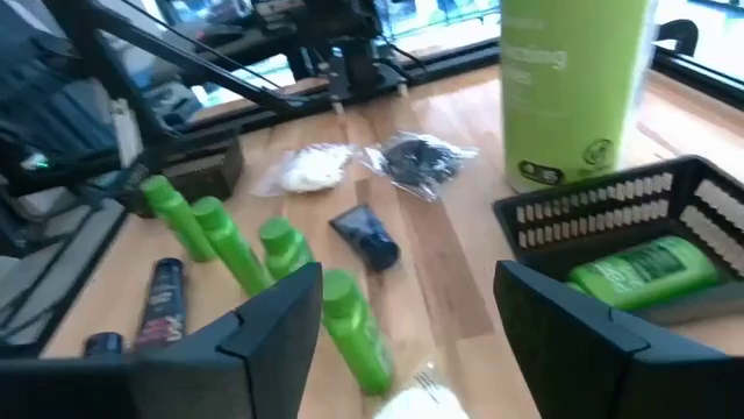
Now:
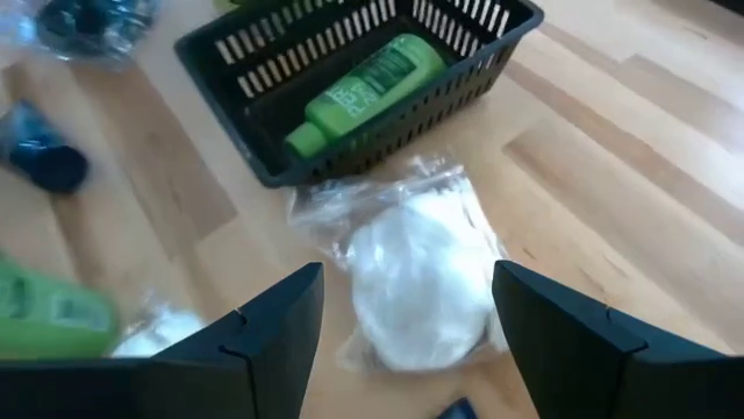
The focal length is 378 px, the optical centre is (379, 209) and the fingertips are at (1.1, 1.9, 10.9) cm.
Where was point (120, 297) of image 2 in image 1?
[396, 357]
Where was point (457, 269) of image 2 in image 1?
out of view
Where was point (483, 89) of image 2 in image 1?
out of view
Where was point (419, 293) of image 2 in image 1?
out of view
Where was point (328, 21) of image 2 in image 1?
[601, 209]
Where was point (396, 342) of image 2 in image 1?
out of view
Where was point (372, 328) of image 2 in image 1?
out of view
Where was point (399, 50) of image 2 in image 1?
[668, 249]
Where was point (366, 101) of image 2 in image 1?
[633, 284]
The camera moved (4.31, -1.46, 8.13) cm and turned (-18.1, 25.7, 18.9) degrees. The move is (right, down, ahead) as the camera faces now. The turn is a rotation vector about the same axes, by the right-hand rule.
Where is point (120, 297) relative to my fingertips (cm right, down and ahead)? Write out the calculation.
Match in image 1: (396, 357)
Lens distortion: small
With the camera's turn undone = (396, 357) rotated by (18.1, -25.7, -18.9) degrees = (253, 251)
Disparity in x = 253 - 120 = 133 px
Pixels from centre = 253 - 379 = -126 px
Depth = (focal length * move right - pixels from centre * move ahead) / disparity = (378 * 4.31 - (-126) * 8.13) / 133 = (1629.18 - (-1024.38)) / 133 = 2653.56 / 133 = 20.0 cm
Right of the camera: about -14.0 cm
Down from the camera: about 4.7 cm
From the fingertips = (right, down, depth) - fingertips = (-14.0, 4.7, 20.0) - (1.1, 1.9, 10.9) = (-15.1, 2.8, 9.1) cm
Between the fingers? no
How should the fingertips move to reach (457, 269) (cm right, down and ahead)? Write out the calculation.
Match in image 1: out of view, so can't triangulate
Estimated depth: about 15.8 cm
Right of the camera = (x - centre x) * depth / focal length = (457 - 379) * 15.8 / 378 = 3.3 cm
Down from the camera = (y - centre y) * depth / focal length = (269 - 209) * 15.8 / 378 = 2.5 cm
From the fingertips = (right, down, depth) - fingertips = (3.3, 2.5, 15.8) - (1.1, 1.9, 10.9) = (2.2, 0.6, 4.9) cm
Between the fingers? no
